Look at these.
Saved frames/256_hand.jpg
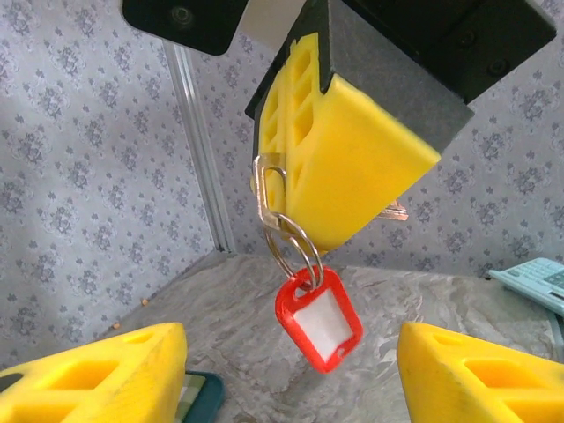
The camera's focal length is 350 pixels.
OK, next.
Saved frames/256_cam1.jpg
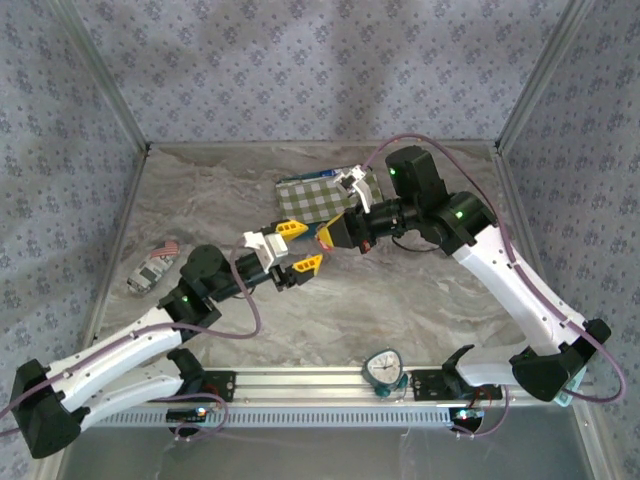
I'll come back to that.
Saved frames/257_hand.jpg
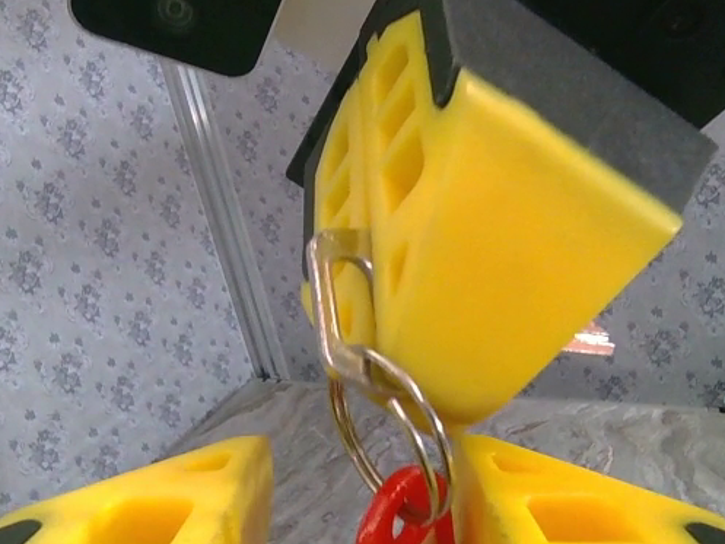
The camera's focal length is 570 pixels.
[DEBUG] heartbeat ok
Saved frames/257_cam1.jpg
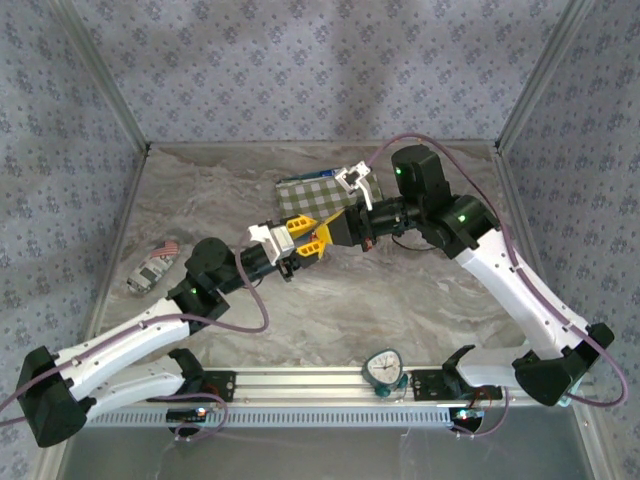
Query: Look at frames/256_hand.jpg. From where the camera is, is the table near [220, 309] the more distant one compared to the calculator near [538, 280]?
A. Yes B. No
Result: A.
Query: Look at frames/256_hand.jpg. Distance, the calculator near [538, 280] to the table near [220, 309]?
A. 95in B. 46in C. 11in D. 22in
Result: D.
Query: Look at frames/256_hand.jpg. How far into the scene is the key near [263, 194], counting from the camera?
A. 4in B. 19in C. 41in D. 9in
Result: A.
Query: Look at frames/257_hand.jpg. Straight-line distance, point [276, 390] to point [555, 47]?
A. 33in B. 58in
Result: A.
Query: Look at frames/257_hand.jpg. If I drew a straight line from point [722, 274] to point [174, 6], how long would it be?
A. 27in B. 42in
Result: A.
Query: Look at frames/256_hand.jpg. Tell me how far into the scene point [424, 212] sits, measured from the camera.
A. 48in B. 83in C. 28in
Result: C.
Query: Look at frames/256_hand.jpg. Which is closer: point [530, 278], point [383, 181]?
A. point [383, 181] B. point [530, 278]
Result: A.
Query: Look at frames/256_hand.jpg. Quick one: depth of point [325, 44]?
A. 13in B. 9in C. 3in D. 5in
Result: C.
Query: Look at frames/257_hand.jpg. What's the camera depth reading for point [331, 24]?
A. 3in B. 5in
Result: B.
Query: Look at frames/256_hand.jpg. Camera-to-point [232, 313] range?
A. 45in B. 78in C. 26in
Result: C.
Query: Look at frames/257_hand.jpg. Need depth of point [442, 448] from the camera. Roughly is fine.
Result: 3in.
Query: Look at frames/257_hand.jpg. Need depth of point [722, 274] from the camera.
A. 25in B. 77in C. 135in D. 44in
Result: A.
